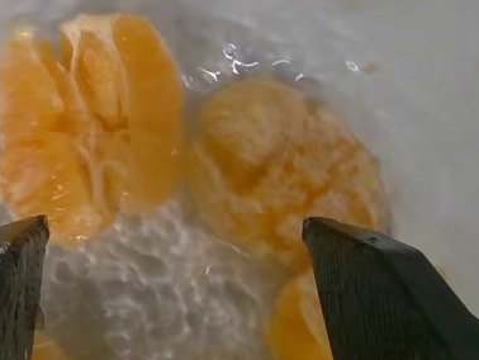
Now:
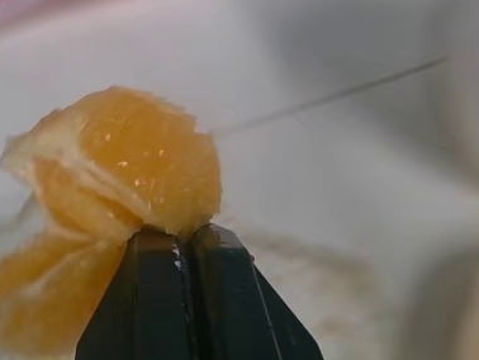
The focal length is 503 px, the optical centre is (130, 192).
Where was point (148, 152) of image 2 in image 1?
moved
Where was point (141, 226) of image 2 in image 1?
moved
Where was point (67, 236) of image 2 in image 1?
moved
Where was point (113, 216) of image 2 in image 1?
moved
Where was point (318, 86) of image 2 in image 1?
out of view
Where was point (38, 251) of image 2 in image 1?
moved
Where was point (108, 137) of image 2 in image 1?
moved
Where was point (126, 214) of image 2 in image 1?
moved
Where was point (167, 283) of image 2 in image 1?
on the gripper
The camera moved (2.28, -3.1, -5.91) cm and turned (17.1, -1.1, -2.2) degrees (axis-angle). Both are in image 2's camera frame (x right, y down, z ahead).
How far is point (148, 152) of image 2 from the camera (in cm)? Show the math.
Same point in image 1: it moved, so can't triangulate
Depth ≈ 9.4 cm
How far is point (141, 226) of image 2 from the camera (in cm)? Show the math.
Same point in image 1: it moved, so can't triangulate
Depth ≈ 8.8 cm
